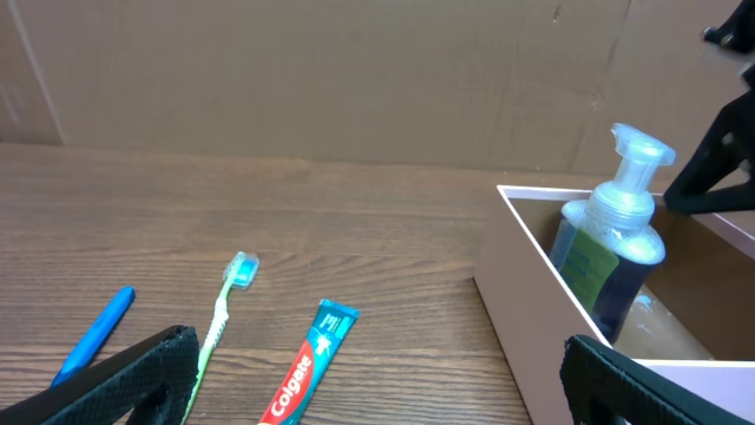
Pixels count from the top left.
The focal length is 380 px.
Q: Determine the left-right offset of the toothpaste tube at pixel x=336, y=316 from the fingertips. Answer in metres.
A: left 0.034 m
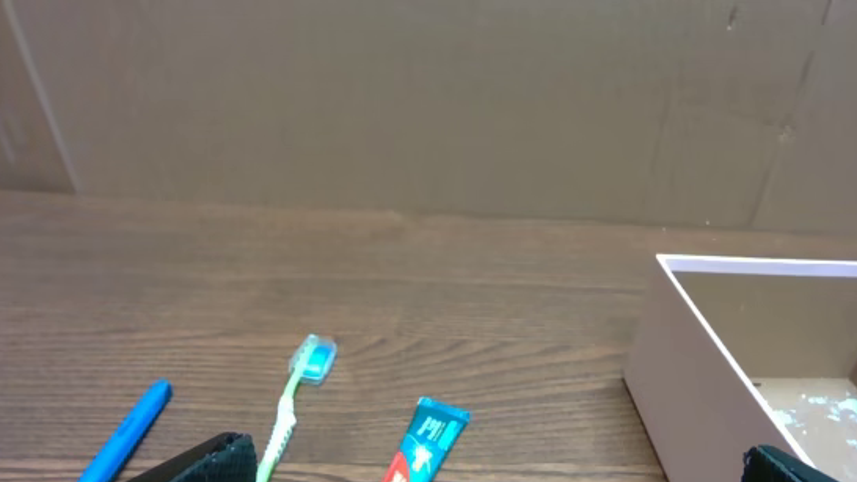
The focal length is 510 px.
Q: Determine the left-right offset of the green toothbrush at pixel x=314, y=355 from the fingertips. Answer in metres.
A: left 0.127 m
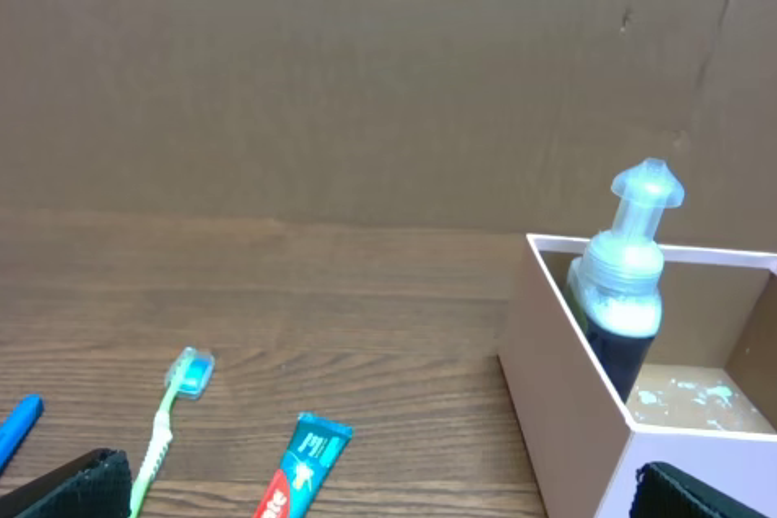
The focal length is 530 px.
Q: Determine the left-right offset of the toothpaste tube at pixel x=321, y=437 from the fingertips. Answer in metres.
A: left 0.034 m
